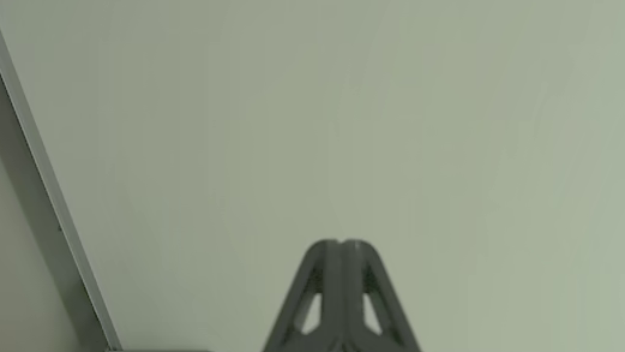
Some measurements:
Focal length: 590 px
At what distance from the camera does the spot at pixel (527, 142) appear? 668 mm.
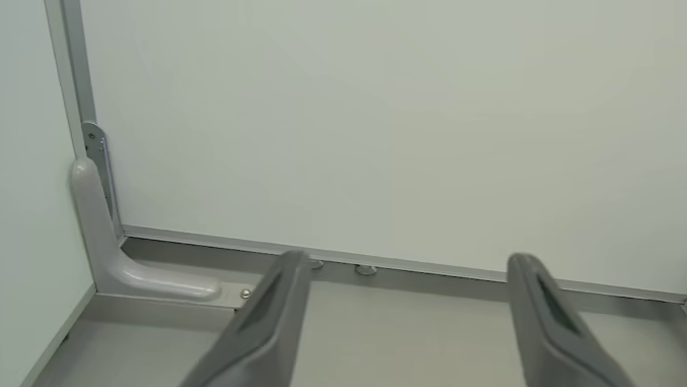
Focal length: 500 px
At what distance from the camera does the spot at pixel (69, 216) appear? 583 mm.
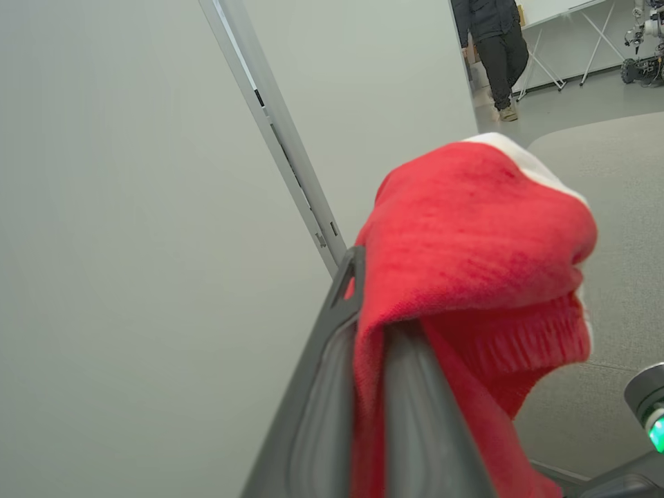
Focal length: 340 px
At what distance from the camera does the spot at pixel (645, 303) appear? 413 mm.
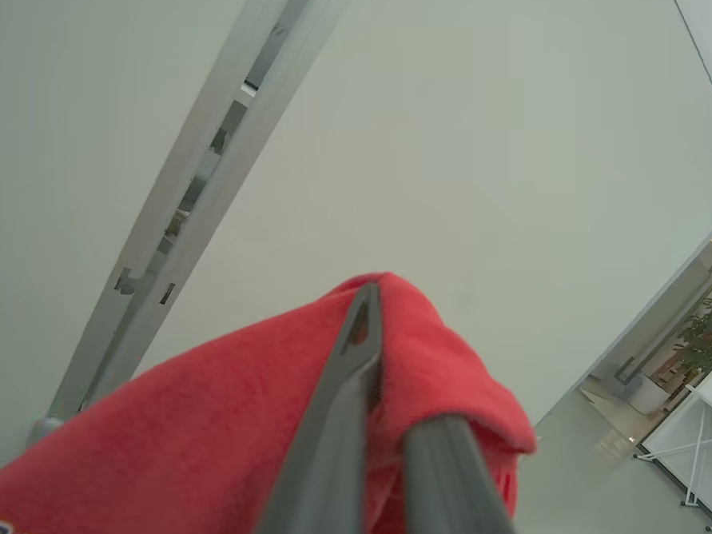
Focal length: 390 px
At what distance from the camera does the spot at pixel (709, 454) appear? 2720 mm.
